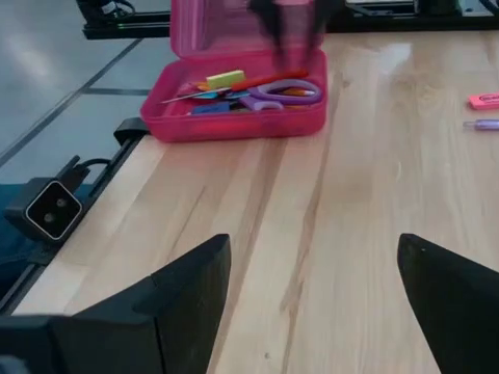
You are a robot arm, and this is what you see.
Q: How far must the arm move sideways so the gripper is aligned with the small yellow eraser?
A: Left: 3.5 inches
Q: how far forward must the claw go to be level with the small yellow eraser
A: About 14.3 inches
